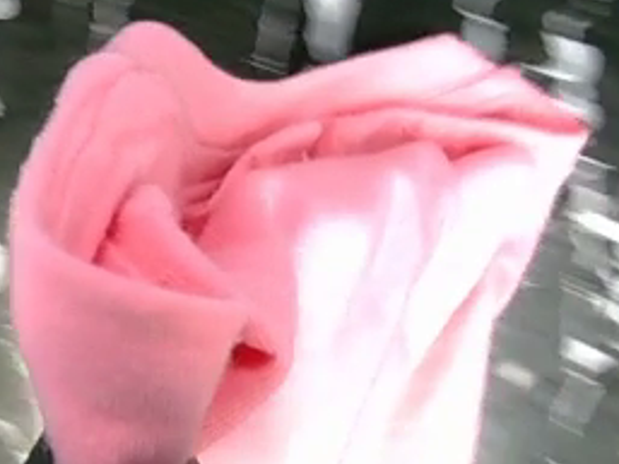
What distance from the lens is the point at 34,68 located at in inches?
10.88

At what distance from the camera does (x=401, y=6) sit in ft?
0.922

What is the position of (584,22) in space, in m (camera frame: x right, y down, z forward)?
(0.075, -0.057, 0.285)

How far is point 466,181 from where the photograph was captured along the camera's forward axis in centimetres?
24.9

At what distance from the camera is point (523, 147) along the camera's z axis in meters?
0.259

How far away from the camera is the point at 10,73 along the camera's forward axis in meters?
0.276

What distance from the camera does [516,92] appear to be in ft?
0.878

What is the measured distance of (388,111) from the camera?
253 mm

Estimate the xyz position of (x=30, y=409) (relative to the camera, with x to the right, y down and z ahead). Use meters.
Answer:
(-0.089, 0.057, 0.288)

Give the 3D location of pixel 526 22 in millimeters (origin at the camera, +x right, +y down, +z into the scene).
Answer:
(59, -58, 284)

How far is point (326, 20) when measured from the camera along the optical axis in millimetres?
280

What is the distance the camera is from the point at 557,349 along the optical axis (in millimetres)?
295
